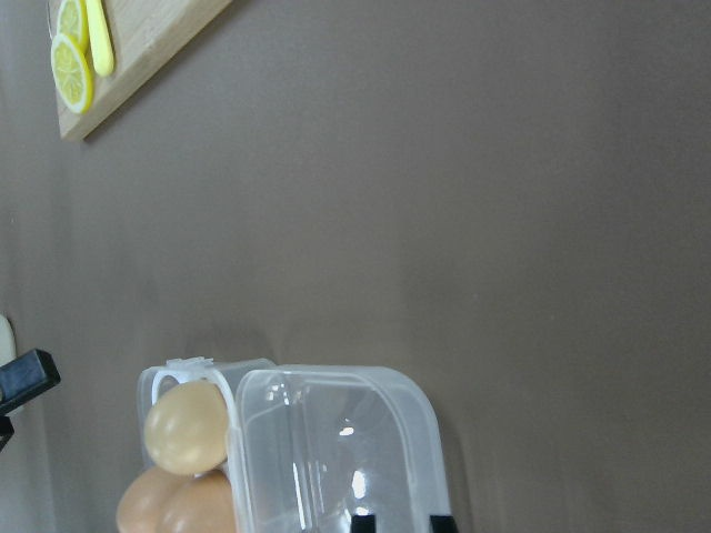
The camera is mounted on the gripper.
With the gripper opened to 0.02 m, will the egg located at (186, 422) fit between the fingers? nope
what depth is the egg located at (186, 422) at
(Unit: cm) 23.0 cm.
